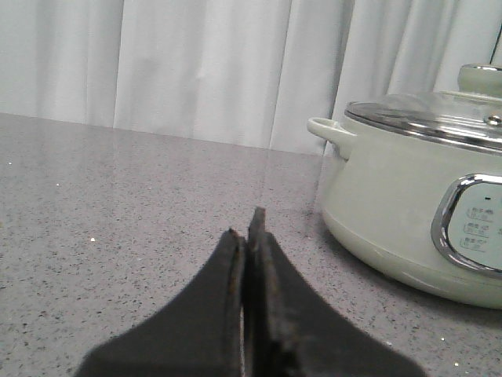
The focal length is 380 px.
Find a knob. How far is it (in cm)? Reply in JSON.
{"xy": [480, 78], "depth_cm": 35.0}
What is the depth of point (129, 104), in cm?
76.9
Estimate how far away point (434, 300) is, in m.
0.322
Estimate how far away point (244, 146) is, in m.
0.788
